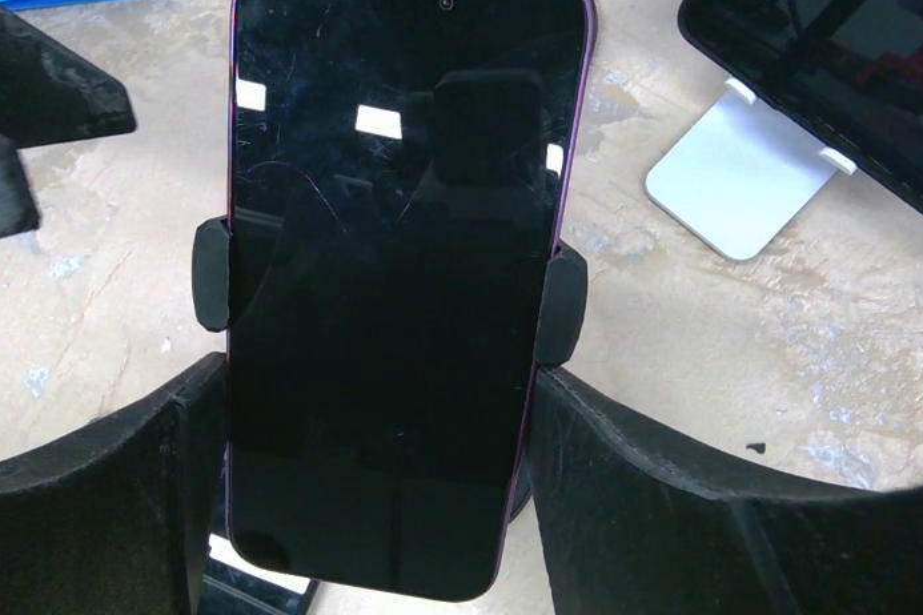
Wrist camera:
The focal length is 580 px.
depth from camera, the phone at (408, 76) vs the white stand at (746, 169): closer
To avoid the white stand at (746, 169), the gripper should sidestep left.
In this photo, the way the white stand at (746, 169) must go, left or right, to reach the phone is left.
